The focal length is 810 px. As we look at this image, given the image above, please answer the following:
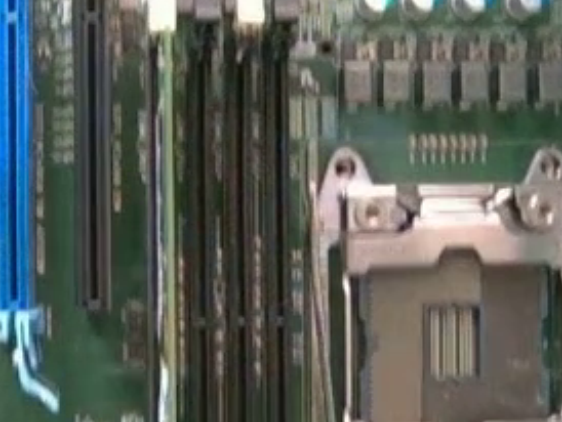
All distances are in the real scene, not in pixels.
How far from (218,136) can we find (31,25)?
2.27 inches

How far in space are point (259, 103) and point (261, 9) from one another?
27 millimetres

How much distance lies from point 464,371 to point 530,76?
0.267ft

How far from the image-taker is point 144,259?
0.21 metres

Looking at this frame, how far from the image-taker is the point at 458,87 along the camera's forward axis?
0.23m

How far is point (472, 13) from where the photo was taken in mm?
227

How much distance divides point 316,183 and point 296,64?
33 mm

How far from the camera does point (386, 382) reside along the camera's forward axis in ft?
0.73

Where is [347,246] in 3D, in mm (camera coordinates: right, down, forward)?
(17, 9, 218)

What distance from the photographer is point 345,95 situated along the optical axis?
0.22 m

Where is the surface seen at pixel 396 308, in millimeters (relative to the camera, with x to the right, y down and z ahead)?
(30, 26, 224)

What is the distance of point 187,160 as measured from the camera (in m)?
0.22

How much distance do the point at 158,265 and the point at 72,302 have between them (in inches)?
0.99

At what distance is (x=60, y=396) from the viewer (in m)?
0.21

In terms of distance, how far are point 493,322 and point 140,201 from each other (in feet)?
0.33

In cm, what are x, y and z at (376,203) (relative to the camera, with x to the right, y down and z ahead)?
(2.4, -0.2, 21.9)

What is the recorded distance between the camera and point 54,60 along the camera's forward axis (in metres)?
0.21

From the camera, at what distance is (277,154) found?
0.721 feet

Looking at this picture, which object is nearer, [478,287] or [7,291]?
[7,291]

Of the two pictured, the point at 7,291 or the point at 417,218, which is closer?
the point at 7,291
